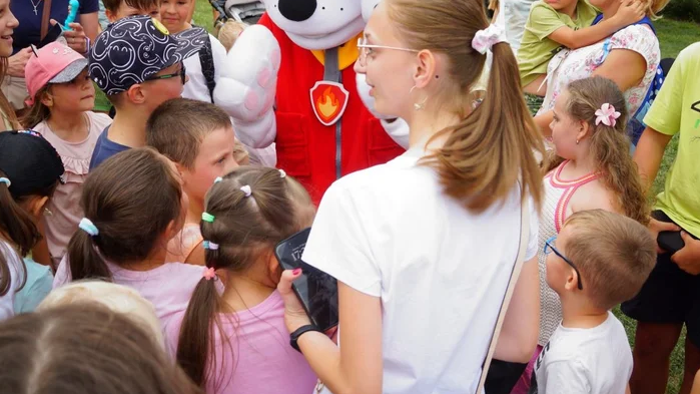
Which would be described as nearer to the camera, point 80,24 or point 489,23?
point 489,23

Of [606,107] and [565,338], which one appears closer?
[565,338]

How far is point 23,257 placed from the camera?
242cm

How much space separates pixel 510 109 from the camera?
1748mm

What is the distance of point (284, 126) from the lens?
3431mm

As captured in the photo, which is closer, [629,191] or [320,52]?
[629,191]

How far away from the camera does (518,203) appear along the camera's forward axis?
5.79 feet

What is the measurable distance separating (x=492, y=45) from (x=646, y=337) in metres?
1.71

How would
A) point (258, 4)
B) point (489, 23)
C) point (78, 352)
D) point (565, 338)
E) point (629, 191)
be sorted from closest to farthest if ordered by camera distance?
point (78, 352)
point (489, 23)
point (565, 338)
point (629, 191)
point (258, 4)

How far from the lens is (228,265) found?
2083mm

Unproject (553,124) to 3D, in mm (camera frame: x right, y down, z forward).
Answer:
(705, -250, 2908)

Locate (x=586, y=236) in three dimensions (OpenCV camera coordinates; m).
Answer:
(0.66, 0.11, 2.35)

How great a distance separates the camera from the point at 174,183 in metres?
2.29

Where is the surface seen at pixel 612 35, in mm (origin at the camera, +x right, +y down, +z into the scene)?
(1104, -678, 3513)

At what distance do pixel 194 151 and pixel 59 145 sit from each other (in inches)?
23.0

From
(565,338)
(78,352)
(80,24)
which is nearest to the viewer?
(78,352)

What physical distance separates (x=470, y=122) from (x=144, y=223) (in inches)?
36.5

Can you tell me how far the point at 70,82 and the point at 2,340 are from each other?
7.07 feet

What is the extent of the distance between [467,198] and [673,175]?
1.67 metres

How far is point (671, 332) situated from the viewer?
3023mm

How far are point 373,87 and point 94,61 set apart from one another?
1502 millimetres

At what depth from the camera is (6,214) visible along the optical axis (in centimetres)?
239

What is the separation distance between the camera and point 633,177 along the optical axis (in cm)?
280
